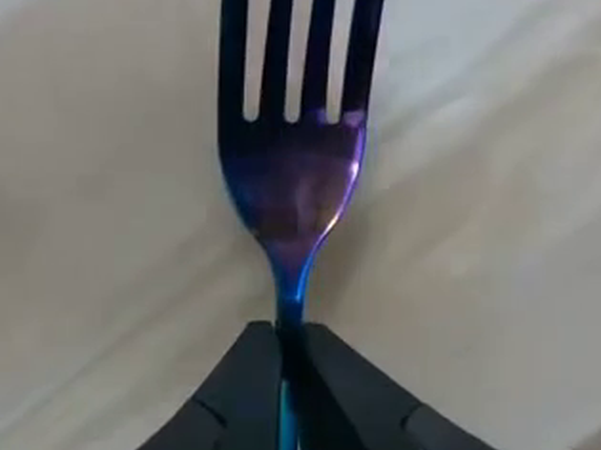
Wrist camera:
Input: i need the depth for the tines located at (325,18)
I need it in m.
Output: About 0.103 m from the camera.
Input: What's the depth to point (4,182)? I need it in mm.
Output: 102 mm from the camera.
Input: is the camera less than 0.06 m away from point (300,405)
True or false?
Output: False.
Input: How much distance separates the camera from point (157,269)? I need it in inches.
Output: 4.4 in from the camera.
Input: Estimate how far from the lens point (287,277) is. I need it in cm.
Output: It's about 10.6 cm away.
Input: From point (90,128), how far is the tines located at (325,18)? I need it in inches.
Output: They're about 1.7 in apart.
